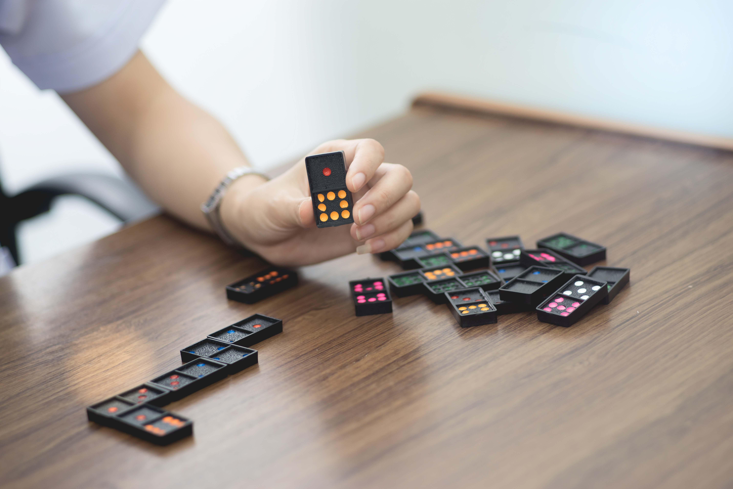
Prompt: Answer this for the image: the spot at pixel (627, 98) closer to the camera than the domino with pink dots at (371, 296)?
Response: No

Prompt: Answer this for the image: the silver bracelet closer to the camera than the domino with six orange dots at (329, 189)?
Response: No

Prompt: what is distance of the spot at pixel (586, 226) to the camera
Give it in cm.
Response: Around 73.0 cm

